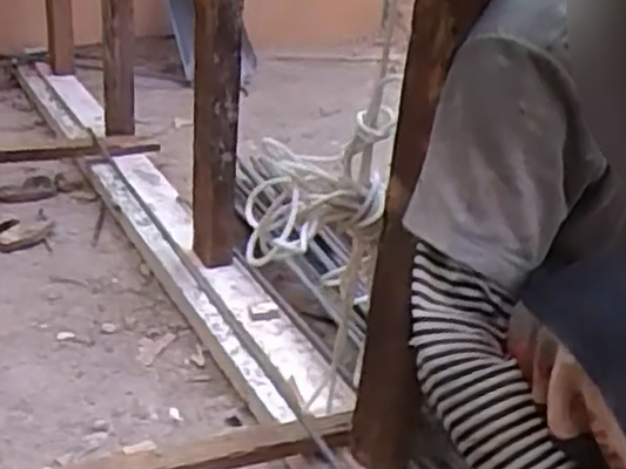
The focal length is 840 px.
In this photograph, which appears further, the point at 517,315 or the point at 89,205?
the point at 89,205

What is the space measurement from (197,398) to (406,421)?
0.336 metres

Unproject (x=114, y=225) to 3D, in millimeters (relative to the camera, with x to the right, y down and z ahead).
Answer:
(-348, -15, 1462)

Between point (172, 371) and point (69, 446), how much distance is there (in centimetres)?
19.5

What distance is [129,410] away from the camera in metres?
1.107

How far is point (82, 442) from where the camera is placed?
3.411ft

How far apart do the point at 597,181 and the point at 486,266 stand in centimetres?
11.3

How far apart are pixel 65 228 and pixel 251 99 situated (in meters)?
0.814

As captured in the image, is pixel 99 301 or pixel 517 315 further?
pixel 99 301

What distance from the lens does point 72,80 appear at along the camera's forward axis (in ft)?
6.021

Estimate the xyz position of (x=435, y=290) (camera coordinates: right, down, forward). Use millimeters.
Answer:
(100, 46, 699)

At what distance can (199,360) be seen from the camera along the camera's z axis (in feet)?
3.960

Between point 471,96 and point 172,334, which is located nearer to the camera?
point 471,96

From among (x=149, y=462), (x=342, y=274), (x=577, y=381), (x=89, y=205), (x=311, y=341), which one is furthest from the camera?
(x=89, y=205)

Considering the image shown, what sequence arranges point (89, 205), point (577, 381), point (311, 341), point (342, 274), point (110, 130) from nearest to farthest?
point (577, 381)
point (342, 274)
point (311, 341)
point (89, 205)
point (110, 130)

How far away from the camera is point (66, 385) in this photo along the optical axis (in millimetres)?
1126

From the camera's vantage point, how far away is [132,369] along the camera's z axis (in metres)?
1.164

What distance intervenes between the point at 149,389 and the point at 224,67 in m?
0.468

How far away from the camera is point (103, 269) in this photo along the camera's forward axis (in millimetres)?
1372

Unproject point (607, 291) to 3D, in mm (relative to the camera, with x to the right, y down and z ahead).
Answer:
(190, 37, 551)

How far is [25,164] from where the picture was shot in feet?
5.127

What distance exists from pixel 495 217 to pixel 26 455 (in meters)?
0.669

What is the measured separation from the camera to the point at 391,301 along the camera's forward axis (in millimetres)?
923
